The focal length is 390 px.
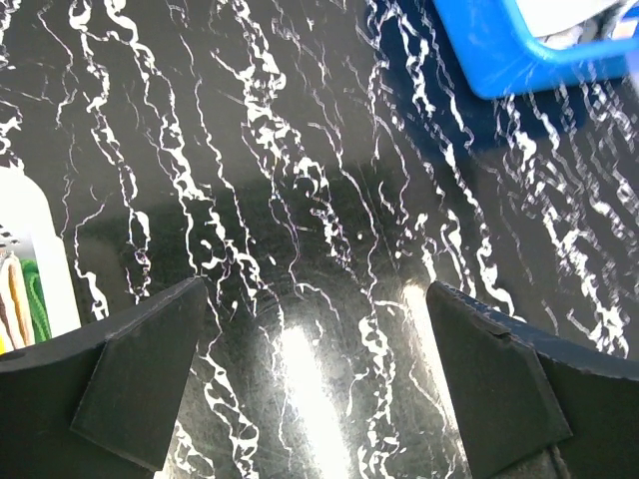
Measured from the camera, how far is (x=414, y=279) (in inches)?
17.42

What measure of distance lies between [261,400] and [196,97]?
1.080 ft

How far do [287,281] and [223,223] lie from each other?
3.56 inches

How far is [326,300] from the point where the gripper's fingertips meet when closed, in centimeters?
26.6

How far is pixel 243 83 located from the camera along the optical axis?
17.67 inches

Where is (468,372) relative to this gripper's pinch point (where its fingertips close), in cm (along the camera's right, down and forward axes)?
(4.5, 1.8, -3.8)

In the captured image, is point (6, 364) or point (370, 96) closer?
point (6, 364)

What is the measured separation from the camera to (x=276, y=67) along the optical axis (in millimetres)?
465

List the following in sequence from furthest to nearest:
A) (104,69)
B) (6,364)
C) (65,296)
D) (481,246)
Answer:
1. (481,246)
2. (104,69)
3. (65,296)
4. (6,364)

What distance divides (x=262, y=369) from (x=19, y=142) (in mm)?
324

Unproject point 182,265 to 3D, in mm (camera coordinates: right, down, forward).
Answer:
(-137, 22, 385)

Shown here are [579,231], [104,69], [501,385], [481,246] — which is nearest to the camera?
[501,385]

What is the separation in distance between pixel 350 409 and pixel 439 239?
0.217 meters

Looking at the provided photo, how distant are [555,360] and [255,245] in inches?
13.83

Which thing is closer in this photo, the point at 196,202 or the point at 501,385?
the point at 501,385

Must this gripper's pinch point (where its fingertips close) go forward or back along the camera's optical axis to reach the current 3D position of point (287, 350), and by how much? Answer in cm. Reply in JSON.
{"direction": "forward", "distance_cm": 24.1}

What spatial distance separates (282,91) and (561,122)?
1.340 feet

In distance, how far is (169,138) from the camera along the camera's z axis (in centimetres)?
41.2

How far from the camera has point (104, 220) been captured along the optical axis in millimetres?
377

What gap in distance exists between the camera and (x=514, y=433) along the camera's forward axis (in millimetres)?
85

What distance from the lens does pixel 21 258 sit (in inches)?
12.84

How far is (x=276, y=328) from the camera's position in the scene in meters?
0.393

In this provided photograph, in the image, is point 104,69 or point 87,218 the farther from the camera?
point 104,69

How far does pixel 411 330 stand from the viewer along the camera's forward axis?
0.427 metres

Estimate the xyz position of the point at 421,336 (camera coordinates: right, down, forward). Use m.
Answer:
(0.111, 0.103, 0.429)

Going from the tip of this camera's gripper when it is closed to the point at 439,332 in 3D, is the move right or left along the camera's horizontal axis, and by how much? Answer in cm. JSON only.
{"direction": "right", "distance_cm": 4.5}

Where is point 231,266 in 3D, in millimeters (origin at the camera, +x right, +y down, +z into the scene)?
(-91, 24, 396)
